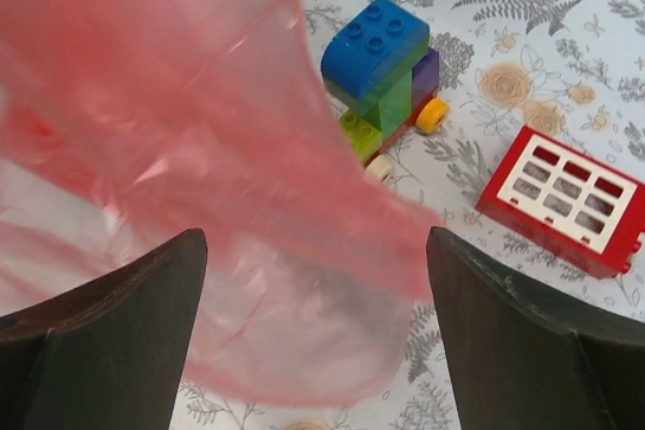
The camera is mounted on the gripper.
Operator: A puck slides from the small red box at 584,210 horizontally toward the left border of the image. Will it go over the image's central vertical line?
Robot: yes
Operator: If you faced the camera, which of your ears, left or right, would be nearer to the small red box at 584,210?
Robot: left
